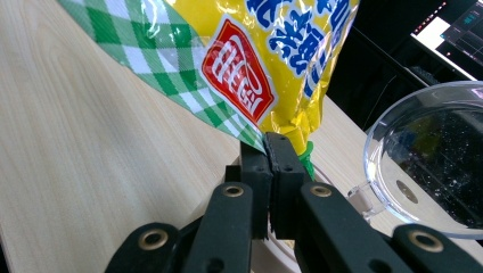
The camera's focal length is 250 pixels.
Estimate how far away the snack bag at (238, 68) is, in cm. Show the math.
Real size: about 4.0 cm
Edges: (212, 44), (272, 100)
Size in the image = sqrt((272 - 212)^2 + (100 - 44)^2) = 82 px
Depth = focal length * real size / size in the image = 250 * 4.0 / 82 = 12.2 cm
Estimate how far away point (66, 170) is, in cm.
17.1
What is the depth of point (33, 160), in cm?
16.4
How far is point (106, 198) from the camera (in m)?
0.17
